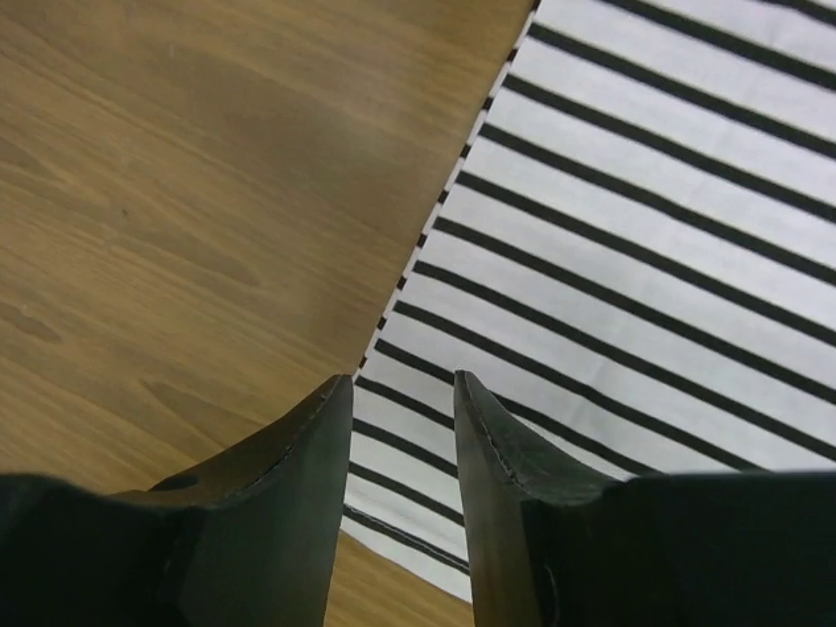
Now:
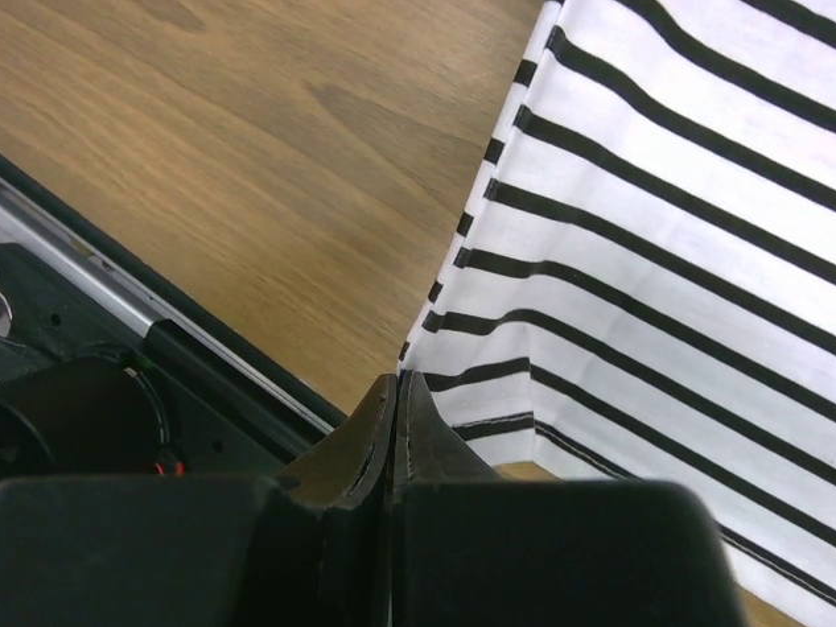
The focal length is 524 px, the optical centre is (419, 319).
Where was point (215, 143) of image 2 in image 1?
[79, 422]
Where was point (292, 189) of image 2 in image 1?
[142, 457]
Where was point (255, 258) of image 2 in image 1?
hidden
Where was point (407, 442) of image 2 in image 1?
on the gripper
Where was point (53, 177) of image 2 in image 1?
out of view
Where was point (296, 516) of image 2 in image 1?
on the gripper
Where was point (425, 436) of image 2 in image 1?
on the gripper
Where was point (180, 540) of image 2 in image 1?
on the gripper
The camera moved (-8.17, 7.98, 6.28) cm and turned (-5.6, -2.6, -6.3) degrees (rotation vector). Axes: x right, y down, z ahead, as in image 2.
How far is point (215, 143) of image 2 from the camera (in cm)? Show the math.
Match in image 1: (79, 422)
Lens distortion: small
Without the rotation = (79, 422) rotated by (5.6, 2.6, 6.3) degrees = (109, 333)
Parallax in y = 333 - 143 = 190 px
Pixels from centre = 333 - 319 = 14 px
Depth = (focal length * move down - pixels from centre * move ahead) / parallax = (524 * 7.98 - 14 * 6.28) / 190 = (4181.52 - 87.92) / 190 = 4093.6 / 190 = 21.5 cm
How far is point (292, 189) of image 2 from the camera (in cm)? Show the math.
Match in image 1: (142, 457)
Lens distortion: small
Without the rotation = (142, 457) rotated by (5.6, 2.6, 6.3) degrees = (166, 373)
Parallax in y = 373 - 189 = 184 px
Pixels from centre = 373 - 319 = 54 px
Depth = (focal length * move down - pixels from centre * move ahead) / parallax = (524 * 7.98 - 54 * 6.28) / 184 = (4181.52 - 339.12) / 184 = 3842.4 / 184 = 20.9 cm
